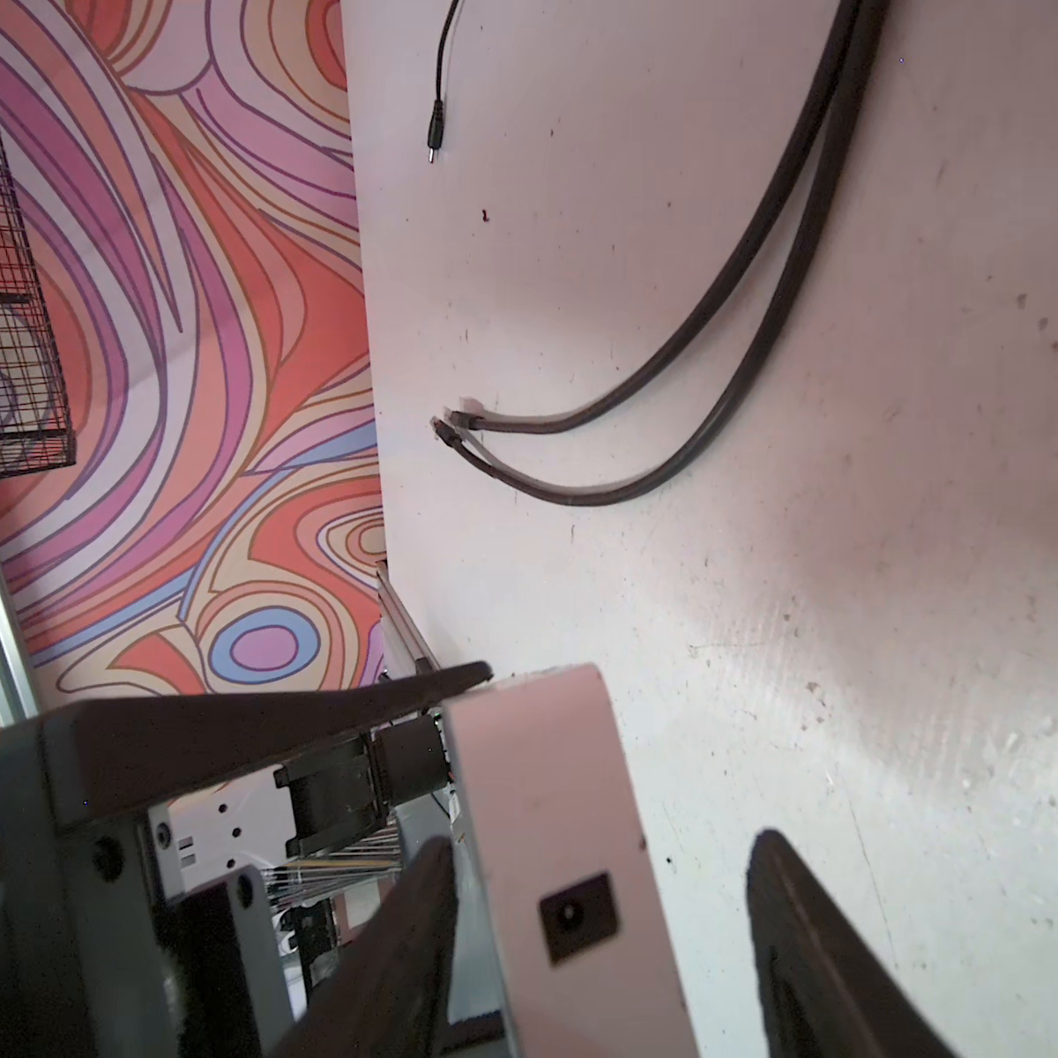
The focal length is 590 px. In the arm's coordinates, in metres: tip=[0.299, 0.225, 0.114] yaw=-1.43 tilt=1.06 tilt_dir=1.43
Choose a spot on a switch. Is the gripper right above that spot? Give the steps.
Switch: at (550, 787)
Spot straight below the gripper: (943, 697)
Gap right in the picture ≈ 0.005 m (measured parallel to the ground, though from here the point appears left of the landing spot)
Gap up in the picture ≈ 0.020 m (measured parallel to the ground, though from here the point appears below the landing spot)
Picture right, in the arm's axes = (cos(yaw), sin(yaw)) = (cos(-1.43), sin(-1.43)) = (0.140, -0.990)
Picture up, in the arm's axes = (-sin(yaw), cos(yaw)) = (0.990, 0.140)
Move = gap right × picture right + gap up × picture up = 0.005 × (0.140, -0.990) + 0.020 × (0.990, 0.140) = (0.021, -0.002) m
Target = tip + move = (0.299, 0.225) + (0.021, -0.002) = (0.320, 0.223) m
Distance to move = √(0.021² + (-0.002)²) = 0.021 m
Lined up (within 0.02 m)? 0.021 ≥ 0.02, so no
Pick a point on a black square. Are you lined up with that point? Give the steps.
Black square: at (577, 915)
Spot straight below the gripper: (943, 697)
Gap right in the picture ≈ 0.012 m (measured parallel to the ground, though from here the point appears left of the landing spot)
Gap up in the picture ≈ 0.005 m (measured parallel to the ground, though from here the point appears below the landing spot)
Picture right, in the arm's axes = (cos(yaw), sin(yaw)) = (cos(-1.43), sin(-1.43)) = (0.140, -0.990)
Picture up, in the arm's axes = (-sin(yaw), cos(yaw)) = (0.990, 0.140)
Move = gap right × picture right + gap up × picture up = 0.012 × (0.140, -0.990) + 0.005 × (0.990, 0.140) = (0.007, -0.011) m
Target = tip + move = (0.299, 0.225) + (0.007, -0.011) = (0.306, 0.214) m
Distance to move = √(0.007² + (-0.011)²) = 0.013 m
Lined up (within 0.02 m)? 0.013 < 0.02, so yes
